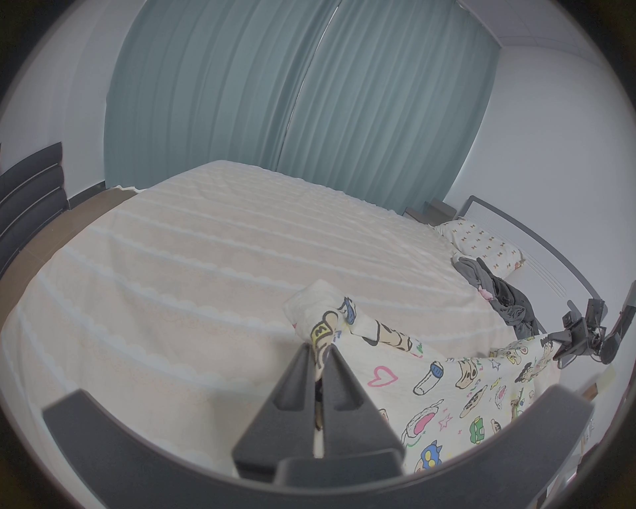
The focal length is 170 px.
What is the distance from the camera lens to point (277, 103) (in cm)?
91.8

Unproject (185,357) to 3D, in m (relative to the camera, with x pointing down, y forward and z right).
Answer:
(0.105, 0.133, -0.135)

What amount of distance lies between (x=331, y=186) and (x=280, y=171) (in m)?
0.421

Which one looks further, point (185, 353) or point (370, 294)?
point (370, 294)

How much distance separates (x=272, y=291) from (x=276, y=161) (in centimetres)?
118.6

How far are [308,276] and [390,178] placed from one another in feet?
4.637

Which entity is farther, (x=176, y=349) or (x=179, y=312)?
(x=179, y=312)

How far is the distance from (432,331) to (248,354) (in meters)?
0.328

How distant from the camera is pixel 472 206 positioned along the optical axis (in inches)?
48.45

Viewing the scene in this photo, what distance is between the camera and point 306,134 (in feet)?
3.498

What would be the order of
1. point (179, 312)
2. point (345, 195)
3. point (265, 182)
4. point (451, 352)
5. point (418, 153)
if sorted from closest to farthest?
1. point (179, 312)
2. point (451, 352)
3. point (265, 182)
4. point (345, 195)
5. point (418, 153)

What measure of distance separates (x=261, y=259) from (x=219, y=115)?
4.271ft

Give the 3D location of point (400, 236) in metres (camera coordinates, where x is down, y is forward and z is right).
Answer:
(-0.079, 0.706, 0.366)

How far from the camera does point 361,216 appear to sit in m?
0.738

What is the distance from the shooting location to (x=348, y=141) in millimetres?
1132

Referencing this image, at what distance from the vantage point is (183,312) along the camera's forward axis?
0.170 meters

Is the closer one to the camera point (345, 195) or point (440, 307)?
point (440, 307)

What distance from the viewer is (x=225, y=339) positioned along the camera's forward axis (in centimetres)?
16.9

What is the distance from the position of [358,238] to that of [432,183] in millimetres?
1526

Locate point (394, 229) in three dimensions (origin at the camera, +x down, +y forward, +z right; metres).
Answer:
(-0.124, 0.787, 0.377)

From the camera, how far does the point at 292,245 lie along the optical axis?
1.214 ft

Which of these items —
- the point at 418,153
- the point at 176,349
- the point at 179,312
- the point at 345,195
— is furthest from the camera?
the point at 418,153

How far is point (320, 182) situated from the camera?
4.246ft
